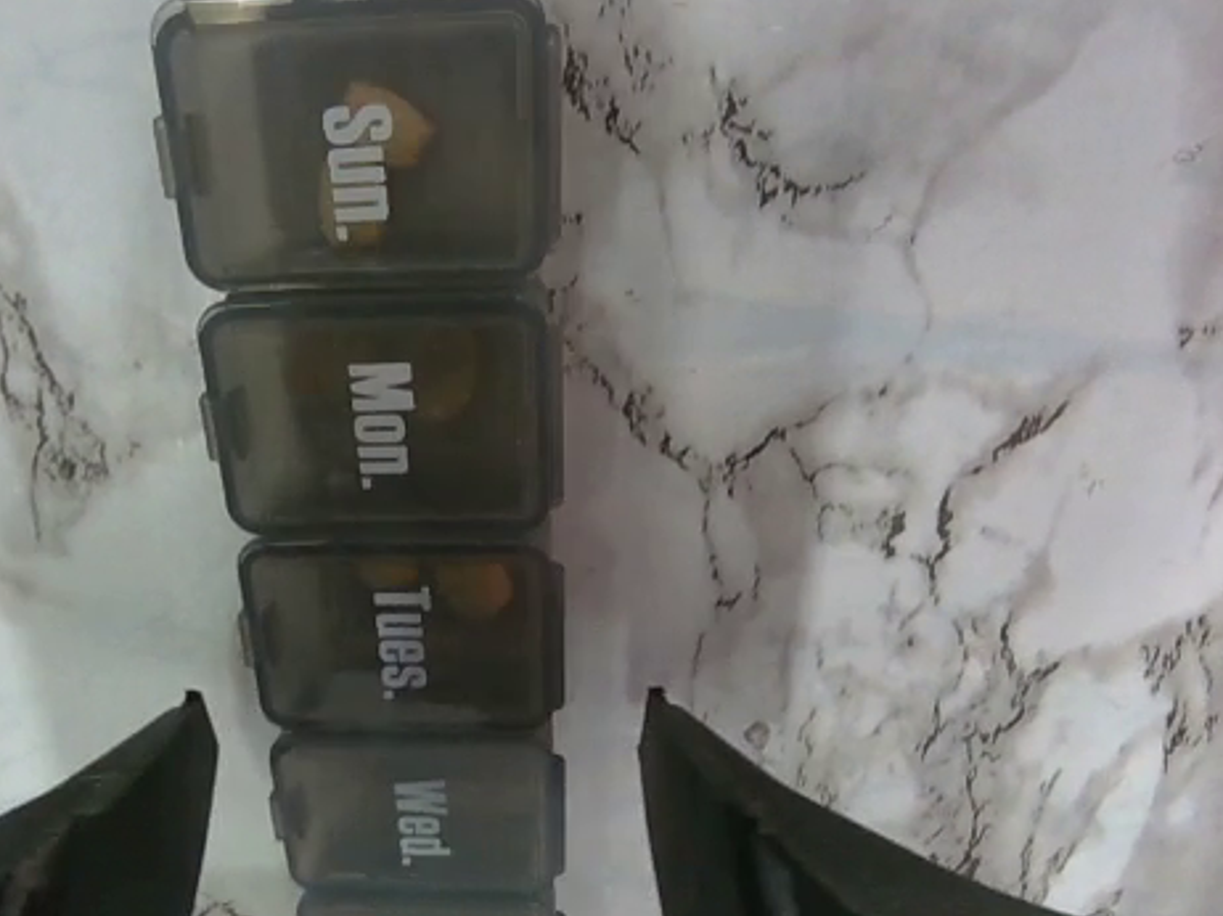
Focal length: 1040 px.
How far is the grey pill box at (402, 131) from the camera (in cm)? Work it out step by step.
True size ≈ 4.1 cm
Edge pixels: (157, 143), (556, 125)
Apparent size = √((556 - 157)² + (143 - 125)²) = 399 px
Distance from the camera = focal length × true size / apparent size = 1040 × 4.1 / 399 = 10.7 cm
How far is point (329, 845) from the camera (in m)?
0.14
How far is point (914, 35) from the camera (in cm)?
11.4
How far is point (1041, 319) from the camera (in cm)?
12.7
